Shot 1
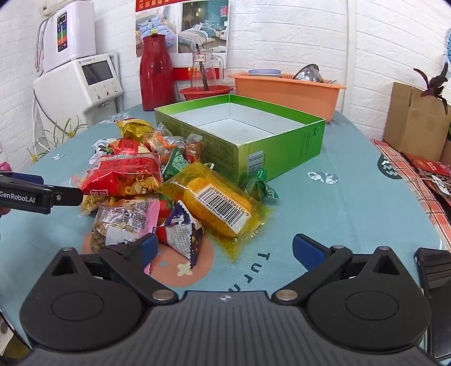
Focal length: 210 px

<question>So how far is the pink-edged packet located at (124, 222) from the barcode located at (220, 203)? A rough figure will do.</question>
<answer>4 inches</answer>
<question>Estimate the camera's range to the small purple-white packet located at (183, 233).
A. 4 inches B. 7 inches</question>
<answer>B.</answer>
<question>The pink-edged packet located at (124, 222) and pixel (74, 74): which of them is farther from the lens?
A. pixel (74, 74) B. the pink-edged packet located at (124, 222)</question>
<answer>A.</answer>
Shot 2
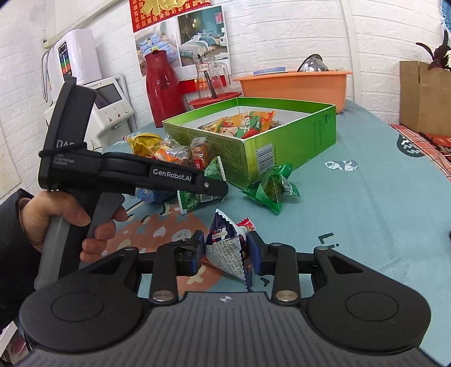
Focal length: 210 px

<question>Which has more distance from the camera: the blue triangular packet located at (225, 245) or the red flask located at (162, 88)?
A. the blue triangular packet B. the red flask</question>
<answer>B.</answer>
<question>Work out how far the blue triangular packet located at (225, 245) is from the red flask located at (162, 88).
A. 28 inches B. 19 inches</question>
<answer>A.</answer>
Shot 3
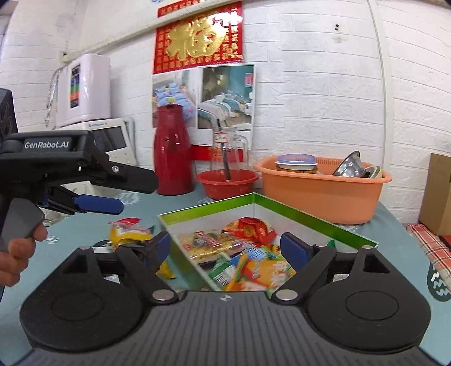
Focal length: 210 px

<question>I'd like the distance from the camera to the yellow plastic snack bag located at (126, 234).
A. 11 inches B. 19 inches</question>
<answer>A.</answer>
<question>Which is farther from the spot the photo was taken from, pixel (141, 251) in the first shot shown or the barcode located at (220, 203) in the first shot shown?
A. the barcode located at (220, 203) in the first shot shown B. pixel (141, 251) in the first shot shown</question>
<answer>A.</answer>
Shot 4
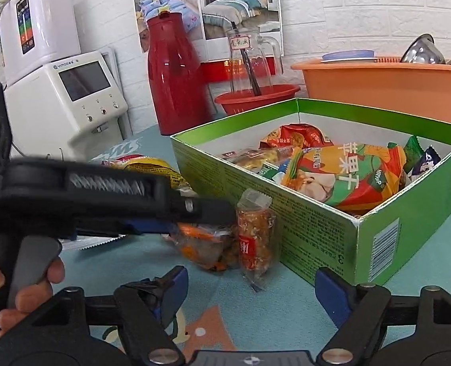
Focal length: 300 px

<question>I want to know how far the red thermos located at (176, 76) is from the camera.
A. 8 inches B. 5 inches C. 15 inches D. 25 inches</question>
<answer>D.</answer>
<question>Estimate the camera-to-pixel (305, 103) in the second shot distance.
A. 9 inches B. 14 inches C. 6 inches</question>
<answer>B.</answer>
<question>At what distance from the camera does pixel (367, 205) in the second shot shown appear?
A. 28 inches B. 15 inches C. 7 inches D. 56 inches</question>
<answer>C.</answer>
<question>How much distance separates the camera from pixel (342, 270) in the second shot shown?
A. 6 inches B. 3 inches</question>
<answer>B.</answer>
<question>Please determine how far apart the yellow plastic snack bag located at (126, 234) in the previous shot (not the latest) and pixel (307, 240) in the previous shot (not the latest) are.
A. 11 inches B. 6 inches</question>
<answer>A.</answer>
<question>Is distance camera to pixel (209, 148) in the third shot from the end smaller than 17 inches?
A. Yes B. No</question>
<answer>A.</answer>
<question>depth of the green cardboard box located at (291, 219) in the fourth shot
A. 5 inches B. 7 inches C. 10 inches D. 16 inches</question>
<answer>B.</answer>
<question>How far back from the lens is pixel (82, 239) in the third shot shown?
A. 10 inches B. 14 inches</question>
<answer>B.</answer>
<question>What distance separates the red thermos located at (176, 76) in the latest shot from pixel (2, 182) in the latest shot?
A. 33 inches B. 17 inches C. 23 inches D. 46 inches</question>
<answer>C.</answer>
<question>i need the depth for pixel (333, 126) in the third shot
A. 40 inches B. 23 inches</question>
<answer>B.</answer>
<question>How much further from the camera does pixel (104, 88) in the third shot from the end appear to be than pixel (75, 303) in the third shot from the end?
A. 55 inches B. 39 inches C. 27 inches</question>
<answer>C.</answer>
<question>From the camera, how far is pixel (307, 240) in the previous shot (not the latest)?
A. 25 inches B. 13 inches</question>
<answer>B.</answer>
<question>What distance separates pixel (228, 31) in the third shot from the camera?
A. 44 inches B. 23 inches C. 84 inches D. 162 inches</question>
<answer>B.</answer>
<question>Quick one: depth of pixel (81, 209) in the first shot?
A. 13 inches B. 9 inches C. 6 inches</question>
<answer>B.</answer>
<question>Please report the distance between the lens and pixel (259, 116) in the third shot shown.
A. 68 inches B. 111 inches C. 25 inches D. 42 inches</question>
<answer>C.</answer>
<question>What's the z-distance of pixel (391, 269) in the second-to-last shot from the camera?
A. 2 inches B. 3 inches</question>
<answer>A.</answer>
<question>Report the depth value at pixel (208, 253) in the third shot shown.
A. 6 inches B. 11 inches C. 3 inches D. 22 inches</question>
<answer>B.</answer>
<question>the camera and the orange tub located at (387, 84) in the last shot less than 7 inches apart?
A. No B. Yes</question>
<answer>A.</answer>
